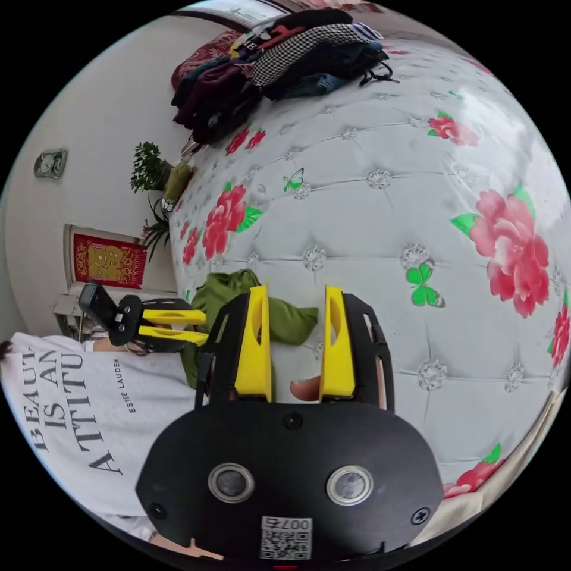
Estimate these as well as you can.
> Which is nearer to us in this shot, the spot at pixel x=267, y=276 or the spot at pixel x=421, y=255?
the spot at pixel x=421, y=255
> the depth at the spot at pixel x=339, y=163? Answer in inches.
10.0 inches
> Order the spot at pixel x=388, y=266 and the spot at pixel x=424, y=318 by distance to the camera: which is closest?
the spot at pixel x=424, y=318
> From the camera, how far is the spot at pixel x=272, y=239? Answer in inches.
13.2 inches
> Estimate, in the real 3D scene, the distance from the spot at pixel x=424, y=318 to the spot at pixel x=339, y=163. Answer in inches.
11.8 inches
